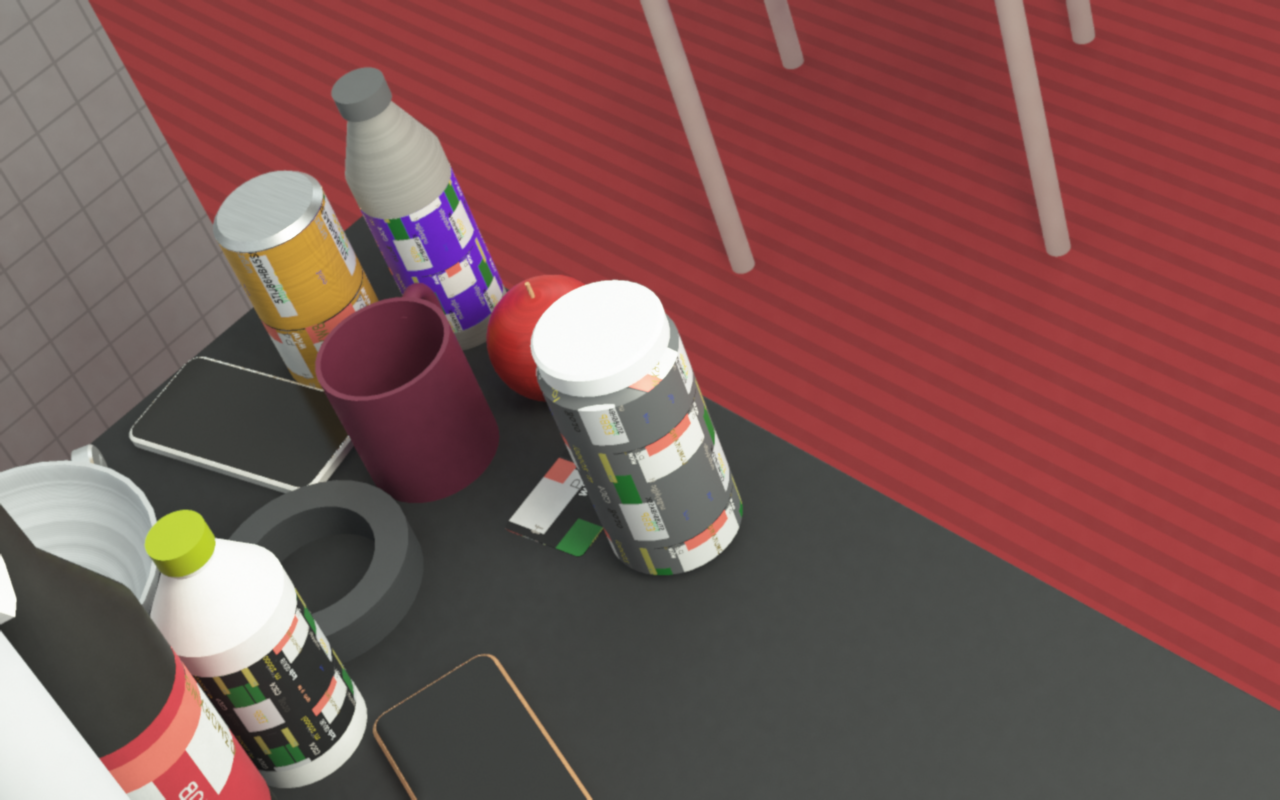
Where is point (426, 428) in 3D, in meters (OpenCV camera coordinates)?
(-0.115, 0.015, 1.218)

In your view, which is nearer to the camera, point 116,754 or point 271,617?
point 116,754

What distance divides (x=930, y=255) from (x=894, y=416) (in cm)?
25.3

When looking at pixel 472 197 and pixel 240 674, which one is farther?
pixel 472 197

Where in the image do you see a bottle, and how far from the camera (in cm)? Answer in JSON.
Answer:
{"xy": [254, 651], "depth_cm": 107.3}

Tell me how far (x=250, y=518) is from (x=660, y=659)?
26.1cm

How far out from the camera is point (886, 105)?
2872 millimetres

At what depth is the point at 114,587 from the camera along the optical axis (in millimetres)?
988

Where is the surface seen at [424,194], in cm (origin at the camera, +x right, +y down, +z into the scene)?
(-11.9, -11.4, 125.4)

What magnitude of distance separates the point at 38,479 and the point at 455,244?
27.4 cm

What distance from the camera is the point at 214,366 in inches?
54.06

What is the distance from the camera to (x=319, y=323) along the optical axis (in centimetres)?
129.9

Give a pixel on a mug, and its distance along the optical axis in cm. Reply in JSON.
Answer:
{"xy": [415, 419], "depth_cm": 121.1}

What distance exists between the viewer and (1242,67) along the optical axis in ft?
8.98

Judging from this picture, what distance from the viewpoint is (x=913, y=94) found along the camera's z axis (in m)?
2.87

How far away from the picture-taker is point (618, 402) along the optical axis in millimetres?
1073

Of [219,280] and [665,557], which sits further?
[219,280]

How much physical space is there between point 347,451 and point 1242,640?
1.18m

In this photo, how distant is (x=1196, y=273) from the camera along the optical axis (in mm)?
2527
